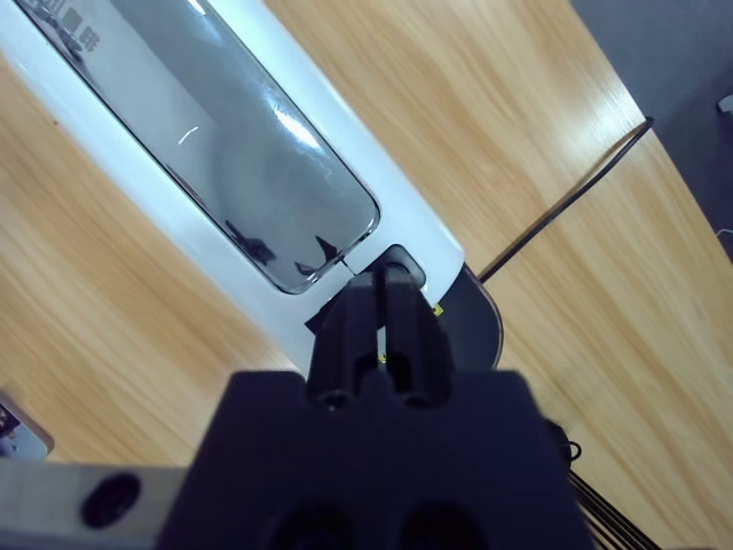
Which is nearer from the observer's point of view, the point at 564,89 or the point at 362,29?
the point at 362,29

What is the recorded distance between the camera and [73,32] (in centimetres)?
10.6

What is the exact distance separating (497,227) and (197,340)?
327 mm

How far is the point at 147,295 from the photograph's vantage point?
12.67 inches

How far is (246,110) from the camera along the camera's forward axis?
117mm

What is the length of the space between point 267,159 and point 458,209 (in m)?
0.27

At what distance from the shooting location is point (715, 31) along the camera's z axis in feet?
3.87

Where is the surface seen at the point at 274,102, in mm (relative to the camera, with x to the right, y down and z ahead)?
(-36, -66, 118)

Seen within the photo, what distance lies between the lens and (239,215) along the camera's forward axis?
0.12 metres

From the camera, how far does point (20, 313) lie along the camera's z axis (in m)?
0.31

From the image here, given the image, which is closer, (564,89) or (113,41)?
(113,41)

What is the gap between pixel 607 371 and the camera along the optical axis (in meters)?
0.40

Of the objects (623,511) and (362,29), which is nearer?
(362,29)

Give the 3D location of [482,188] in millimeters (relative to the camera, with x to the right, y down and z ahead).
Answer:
(111, -107, 356)

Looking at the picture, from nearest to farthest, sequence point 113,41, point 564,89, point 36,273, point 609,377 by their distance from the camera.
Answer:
point 113,41 < point 36,273 < point 564,89 < point 609,377

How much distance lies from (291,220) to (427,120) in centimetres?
27.5

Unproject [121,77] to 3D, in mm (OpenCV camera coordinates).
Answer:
(-84, -71, 110)

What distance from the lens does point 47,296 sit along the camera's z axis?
31.0 centimetres

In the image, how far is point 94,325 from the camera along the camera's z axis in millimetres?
318

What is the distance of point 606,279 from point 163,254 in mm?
468

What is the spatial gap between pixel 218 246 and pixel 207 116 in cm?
4.4

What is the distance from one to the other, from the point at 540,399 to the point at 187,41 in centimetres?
43.0

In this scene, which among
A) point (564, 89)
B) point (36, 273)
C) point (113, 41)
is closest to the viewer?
point (113, 41)
